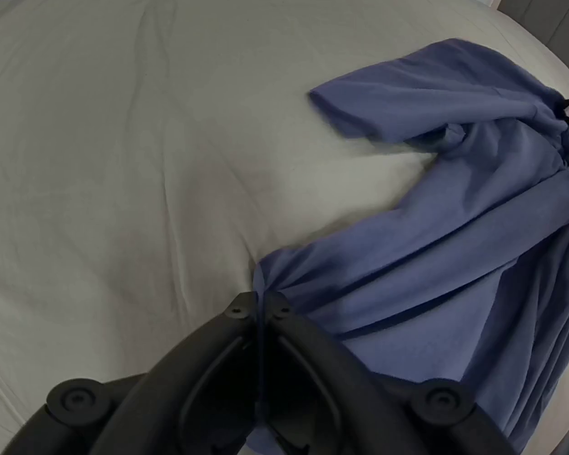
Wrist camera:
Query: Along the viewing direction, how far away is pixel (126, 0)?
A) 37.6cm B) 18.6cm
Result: B)
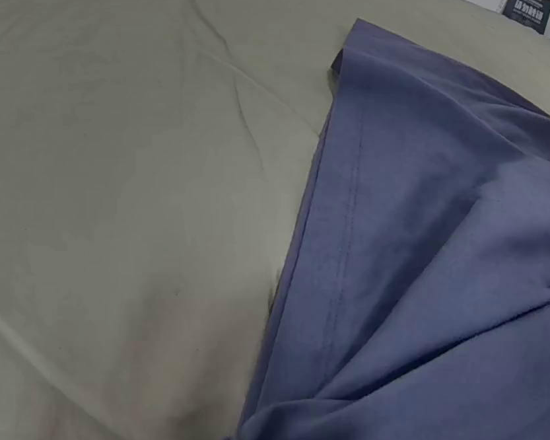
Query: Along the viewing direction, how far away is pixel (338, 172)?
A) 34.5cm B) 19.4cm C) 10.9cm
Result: B)
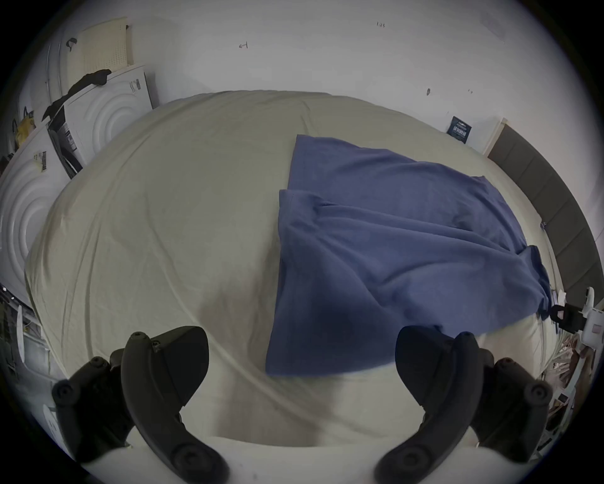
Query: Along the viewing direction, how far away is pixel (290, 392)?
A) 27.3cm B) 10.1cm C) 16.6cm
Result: B)
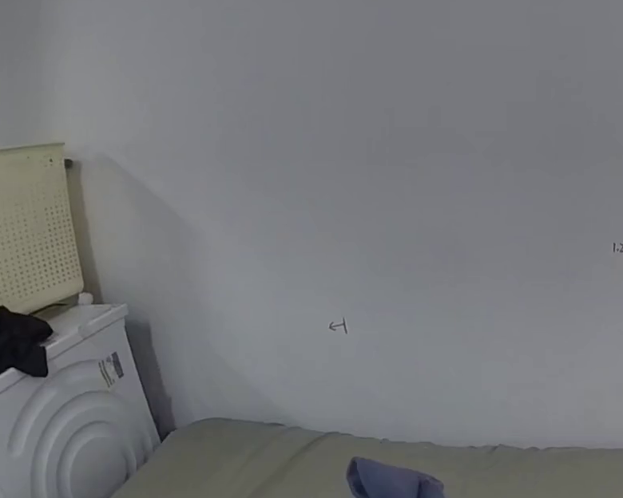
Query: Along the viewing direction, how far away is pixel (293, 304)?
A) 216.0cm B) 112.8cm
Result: B)
